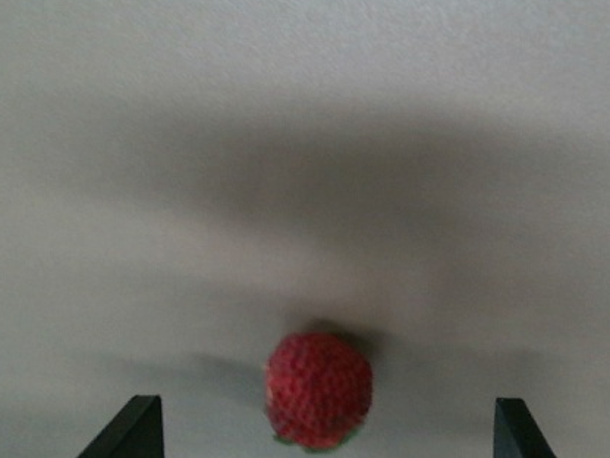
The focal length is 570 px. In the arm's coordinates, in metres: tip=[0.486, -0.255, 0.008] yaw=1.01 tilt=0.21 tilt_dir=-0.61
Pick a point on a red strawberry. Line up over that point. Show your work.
Red strawberry: at (320, 379)
Going straight down, the gripper lands at: (329, 410)
Error right in the image ≈ -0.002 m
Error up in the image ≈ 0.014 m
Image right, in the arm's axes = (cos(yaw), sin(yaw)) = (cos(1.01), sin(1.01)) = (0.532, 0.847)
Image up, in the arm's axes = (-sin(yaw), cos(yaw)) = (-0.847, 0.532)
Move = error right * image right + error up * image up = -0.002 * (0.532, 0.847) + 0.014 * (-0.847, 0.532) = (-0.013, 0.006) m
Goal = tip + move = (0.486, -0.255) + (-0.013, 0.006) = (0.473, -0.249) m
Length of the move = sqrt((-0.013)^2 + 0.006^2) = 0.014 m
Already lined up (within 0.02 m)? 0.014 < 0.02, so yes
